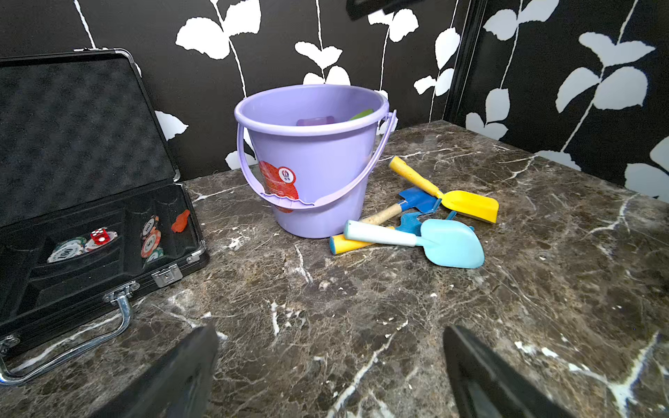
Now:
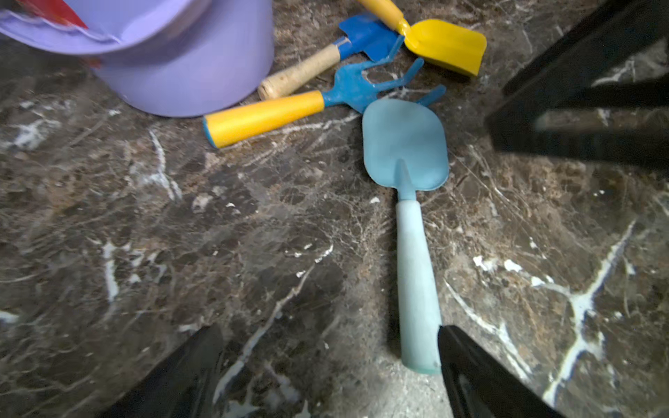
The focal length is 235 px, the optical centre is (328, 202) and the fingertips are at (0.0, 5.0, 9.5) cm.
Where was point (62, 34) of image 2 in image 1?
[290, 201]
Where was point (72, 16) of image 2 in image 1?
[295, 195]
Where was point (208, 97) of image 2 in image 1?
[330, 229]
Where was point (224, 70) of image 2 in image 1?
[342, 215]
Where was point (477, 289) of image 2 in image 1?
[522, 366]
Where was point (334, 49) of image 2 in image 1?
[398, 206]
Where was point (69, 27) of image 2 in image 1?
[295, 199]
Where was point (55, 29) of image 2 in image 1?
[288, 199]
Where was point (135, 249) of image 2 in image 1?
[288, 307]
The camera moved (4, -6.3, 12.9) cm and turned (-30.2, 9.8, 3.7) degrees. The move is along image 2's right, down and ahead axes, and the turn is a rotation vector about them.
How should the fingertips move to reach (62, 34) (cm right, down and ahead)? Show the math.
Match in image 1: (290, 201)
Lens distortion: small
With the camera's turn undone = (290, 201) rotated by (30.2, -9.8, -3.7) degrees = (232, 65)
Shift in x = 232 - 62 = 170 px
Pixels from centre = 232 - 328 = -96 px
Depth = (focal length × move right - pixels from centre × move ahead) / shift = (235 × 4 - (-96) × 12.9) / 170 = (940 - (-1238.4)) / 170 = 2178.4 / 170 = 12.8 cm
Right of the camera ≈ -14.6 cm
Down from the camera ≈ -8.6 cm
From the fingertips = (right, down, depth) - fingertips = (-14.6, -8.6, 12.8) - (0.0, 5.0, 9.5) = (-14.6, -13.6, 3.3) cm
Would closing now pinch that exact spot? no
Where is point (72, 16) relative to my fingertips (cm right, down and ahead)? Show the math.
Match in image 1: (295, 195)
Lens distortion: small
With the camera's turn undone = (295, 195) rotated by (30.2, -9.8, -3.7) degrees = (236, 56)
Shift in x = 236 - 72 = 164 px
Pixels from centre = 236 - 328 = -92 px
Depth = (focal length × move right - pixels from centre × move ahead) / shift = (235 × 4 - (-92) × 12.9) / 164 = (940 - (-1186.8)) / 164 = 2126.8 / 164 = 13.0 cm
Right of the camera ≈ -14.2 cm
Down from the camera ≈ -9.7 cm
From the fingertips = (right, down, depth) - fingertips = (-14.2, -9.7, 13.0) - (0.0, 5.0, 9.5) = (-14.2, -14.7, 3.5) cm
Would closing now pinch that exact spot? no
